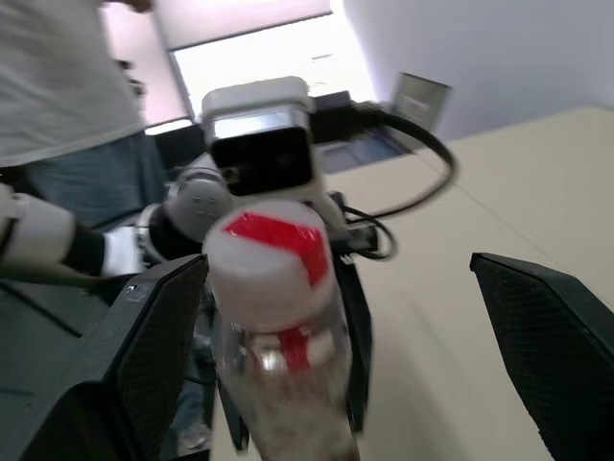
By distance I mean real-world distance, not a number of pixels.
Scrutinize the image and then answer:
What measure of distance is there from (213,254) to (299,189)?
70 millimetres

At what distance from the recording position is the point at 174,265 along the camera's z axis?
0.09 metres

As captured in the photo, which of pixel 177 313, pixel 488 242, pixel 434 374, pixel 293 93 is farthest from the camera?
pixel 488 242

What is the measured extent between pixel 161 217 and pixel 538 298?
272 millimetres

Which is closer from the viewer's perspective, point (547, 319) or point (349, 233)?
point (547, 319)

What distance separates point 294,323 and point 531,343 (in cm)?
5.4

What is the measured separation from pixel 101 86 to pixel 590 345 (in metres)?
1.12

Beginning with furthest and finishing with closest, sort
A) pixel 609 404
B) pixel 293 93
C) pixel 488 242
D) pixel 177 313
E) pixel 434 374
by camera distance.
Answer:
pixel 488 242 > pixel 434 374 > pixel 293 93 > pixel 177 313 > pixel 609 404

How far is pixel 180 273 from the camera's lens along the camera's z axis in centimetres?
8.5

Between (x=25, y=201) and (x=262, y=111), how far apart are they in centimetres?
24.5

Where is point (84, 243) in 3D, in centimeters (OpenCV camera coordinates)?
(-17.8, 1.0, 30.8)

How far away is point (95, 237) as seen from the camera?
1.044ft

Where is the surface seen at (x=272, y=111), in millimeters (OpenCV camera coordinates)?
(-10, -43, 137)

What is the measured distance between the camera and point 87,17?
3.087ft

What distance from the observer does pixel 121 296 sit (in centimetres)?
7.7

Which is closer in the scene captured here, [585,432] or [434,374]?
[585,432]

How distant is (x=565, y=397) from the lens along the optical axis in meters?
0.07

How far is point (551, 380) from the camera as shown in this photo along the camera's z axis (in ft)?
0.23

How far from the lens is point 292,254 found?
9.5cm

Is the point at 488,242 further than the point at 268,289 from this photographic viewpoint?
Yes

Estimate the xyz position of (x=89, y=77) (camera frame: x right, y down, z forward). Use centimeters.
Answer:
(-53.2, -38.7, 94.1)

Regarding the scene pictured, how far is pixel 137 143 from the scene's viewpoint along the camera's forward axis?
967mm

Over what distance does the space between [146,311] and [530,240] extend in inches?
18.18
